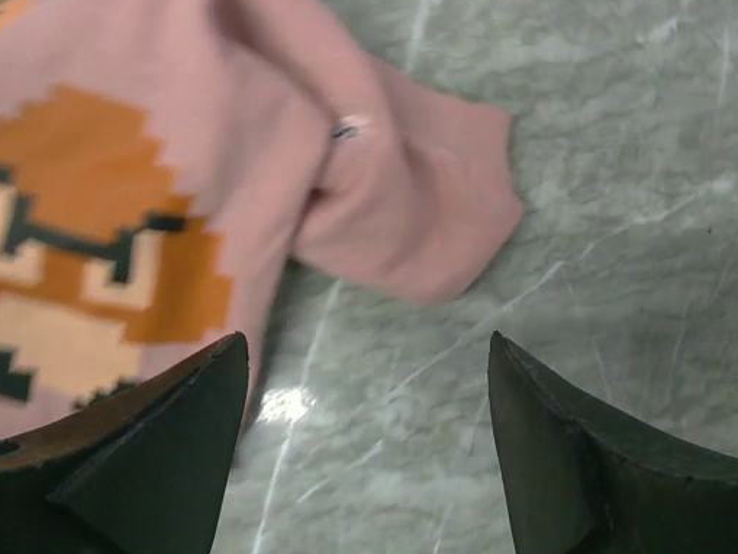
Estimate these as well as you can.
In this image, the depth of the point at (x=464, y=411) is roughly 9.3in.
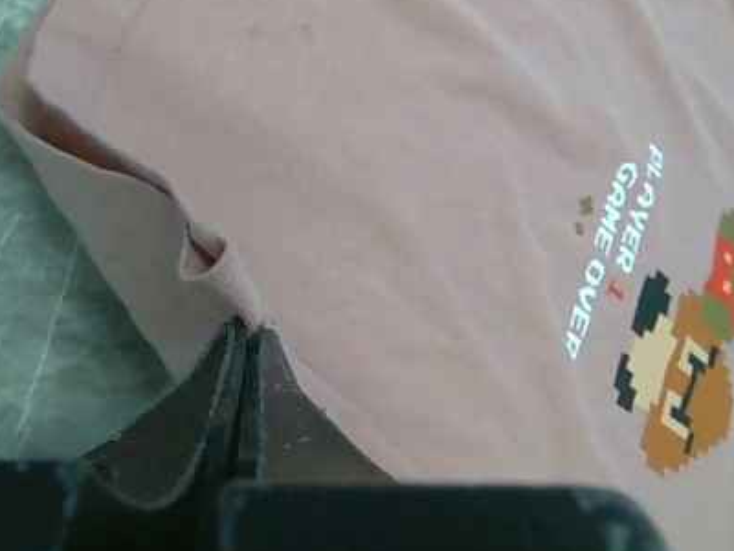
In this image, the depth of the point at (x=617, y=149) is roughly 16.2in.
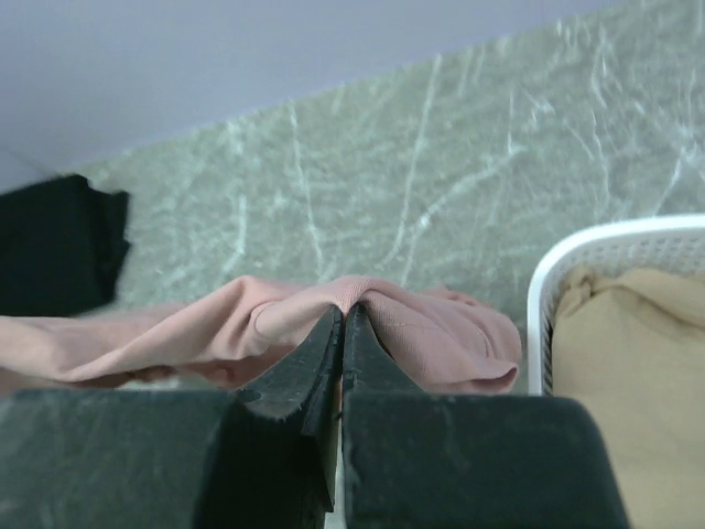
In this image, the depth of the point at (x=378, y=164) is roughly 23.1in.
